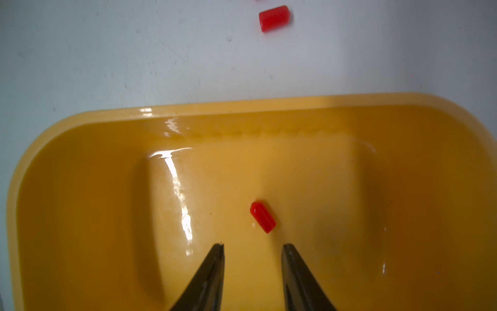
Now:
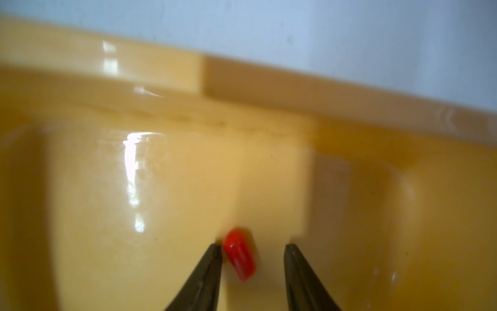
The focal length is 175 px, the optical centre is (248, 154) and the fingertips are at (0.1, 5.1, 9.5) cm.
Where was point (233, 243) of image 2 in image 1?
[257, 208]
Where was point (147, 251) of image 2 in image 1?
[206, 222]
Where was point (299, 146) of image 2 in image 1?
[289, 137]
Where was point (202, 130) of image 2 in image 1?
[228, 140]
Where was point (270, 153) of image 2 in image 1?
[272, 146]
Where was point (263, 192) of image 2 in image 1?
[271, 173]
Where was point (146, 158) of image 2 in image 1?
[200, 162]
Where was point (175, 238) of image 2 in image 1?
[221, 212]
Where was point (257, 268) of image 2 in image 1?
[277, 224]
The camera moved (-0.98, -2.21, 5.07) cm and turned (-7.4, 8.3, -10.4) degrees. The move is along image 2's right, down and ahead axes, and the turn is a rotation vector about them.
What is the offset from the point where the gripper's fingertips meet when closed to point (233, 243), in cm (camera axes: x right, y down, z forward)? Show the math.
Same point in image 1: (257, 208)
Lens distortion: small
With the camera's turn undone = (257, 208) rotated by (7.4, -8.3, 10.4) degrees = (224, 183)
Parallax in y = 183 − 243 = -60 px
Pixels from centre = 183 − 154 = 29 px
Depth = (focal length × move down − pixels from centre × move ahead) ÷ parallax = (175 × (-2.21) − 29 × 5.07) ÷ (-60) = (-386.75 − 147.03) ÷ (-60) = -533.78 ÷ (-60) = 8.9 cm
Right of the camera ≈ -0.8 cm
Down from the camera ≈ 4.2 cm
From the fingertips = (right, down, depth) − fingertips = (-0.8, 4.2, 8.9) − (0.1, 5.1, 9.5) = (-0.9, -0.9, -0.6) cm
Between the fingers? maybe
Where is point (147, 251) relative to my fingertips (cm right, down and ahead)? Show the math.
Same point in image 1: (206, 222)
Lens distortion: small
With the camera's turn undone = (206, 222) rotated by (7.4, -8.3, 10.4) degrees = (170, 189)
Parallax in y = 189 − 251 = -62 px
Pixels from centre = 189 − 154 = 35 px
Depth = (focal length × move down − pixels from centre × move ahead) ÷ parallax = (175 × (-2.21) − 35 × 5.07) ÷ (-62) = (-386.75 − 177.45) ÷ (-62) = -564.2 ÷ (-62) = 9.1 cm
Right of the camera ≈ -5.3 cm
Down from the camera ≈ 4.7 cm
From the fingertips = (right, down, depth) − fingertips = (-5.3, 4.7, 9.1) − (0.1, 5.1, 9.5) = (-5.4, -0.4, -0.4) cm
Between the fingers? no
